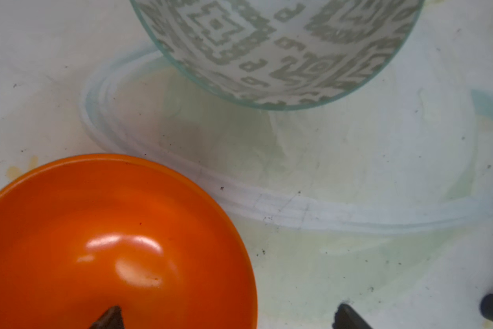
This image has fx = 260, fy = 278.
Question: In relation to the orange bowl @ (91, 247), is the grey-green bowl @ (274, 22) right or left in the image?
(A) left
(B) right
Answer: B

Question: With respect to the grey-green bowl @ (274, 22), does the orange bowl @ (91, 247) appear down or up in the frame?
(A) down
(B) up
Answer: A

